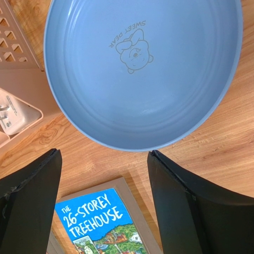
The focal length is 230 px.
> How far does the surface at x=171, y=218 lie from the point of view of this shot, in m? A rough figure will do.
0.10 metres
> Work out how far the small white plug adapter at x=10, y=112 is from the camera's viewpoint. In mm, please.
271 millimetres
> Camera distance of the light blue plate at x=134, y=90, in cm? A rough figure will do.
24 centimetres
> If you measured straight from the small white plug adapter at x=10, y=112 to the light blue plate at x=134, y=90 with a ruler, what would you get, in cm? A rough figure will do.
16 centimetres
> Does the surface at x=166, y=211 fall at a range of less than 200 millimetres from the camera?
yes
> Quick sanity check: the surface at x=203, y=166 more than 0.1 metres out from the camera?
yes
